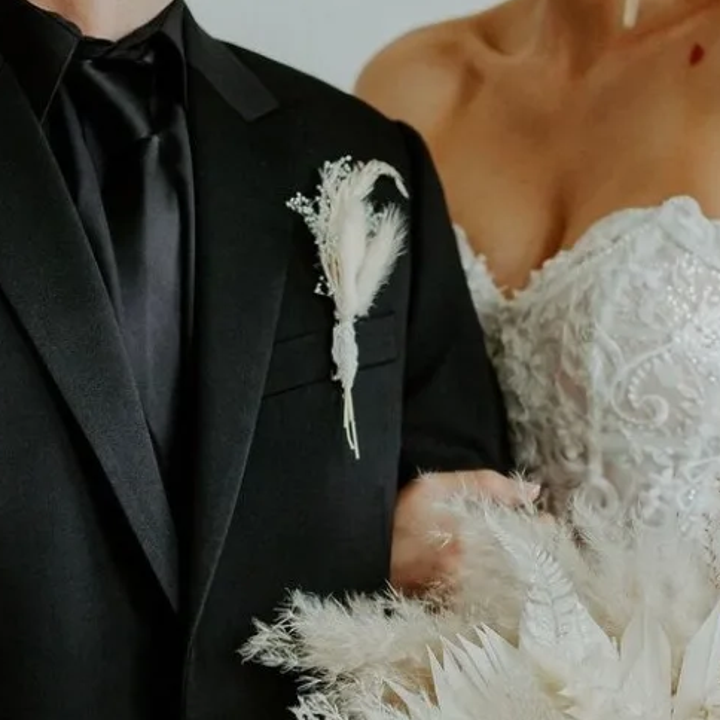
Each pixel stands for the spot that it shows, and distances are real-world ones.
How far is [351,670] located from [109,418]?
24 cm

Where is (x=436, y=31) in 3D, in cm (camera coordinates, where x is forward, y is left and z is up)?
(157, -6, 25)

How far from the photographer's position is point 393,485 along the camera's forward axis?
147 cm

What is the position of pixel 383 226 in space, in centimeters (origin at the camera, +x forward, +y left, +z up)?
(150, -2, 10)

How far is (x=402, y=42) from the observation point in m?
1.56

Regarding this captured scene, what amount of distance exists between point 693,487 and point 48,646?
508 mm

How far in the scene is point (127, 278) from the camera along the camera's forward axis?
4.63 ft

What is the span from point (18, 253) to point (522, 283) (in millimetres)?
429

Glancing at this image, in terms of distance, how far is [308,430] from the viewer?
1.44m

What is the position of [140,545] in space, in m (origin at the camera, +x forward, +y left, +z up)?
(1.37, 0.15, -0.13)

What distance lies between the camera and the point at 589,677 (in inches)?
51.5

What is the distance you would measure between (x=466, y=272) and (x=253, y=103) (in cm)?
23

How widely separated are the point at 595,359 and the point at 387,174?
0.71 feet

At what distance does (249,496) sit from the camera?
4.63ft

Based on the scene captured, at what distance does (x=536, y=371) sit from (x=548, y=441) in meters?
0.06

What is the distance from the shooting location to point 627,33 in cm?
159

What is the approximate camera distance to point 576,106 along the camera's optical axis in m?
1.61

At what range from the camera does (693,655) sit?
1.33 metres
